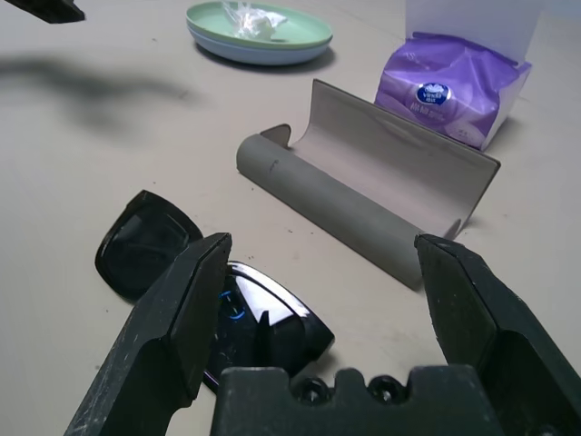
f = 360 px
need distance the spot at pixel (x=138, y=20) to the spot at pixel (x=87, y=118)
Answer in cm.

~28.0 cm

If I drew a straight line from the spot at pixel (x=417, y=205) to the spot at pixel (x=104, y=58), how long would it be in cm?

~36.0 cm

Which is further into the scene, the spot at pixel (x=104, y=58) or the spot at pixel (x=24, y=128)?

The spot at pixel (x=104, y=58)

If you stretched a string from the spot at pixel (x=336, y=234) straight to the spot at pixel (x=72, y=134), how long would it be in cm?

~21.7 cm

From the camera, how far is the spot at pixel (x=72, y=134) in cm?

~27.2 cm

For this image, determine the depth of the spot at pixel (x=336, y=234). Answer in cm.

~22.1 cm

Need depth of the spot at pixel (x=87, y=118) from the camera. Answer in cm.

~29.3 cm

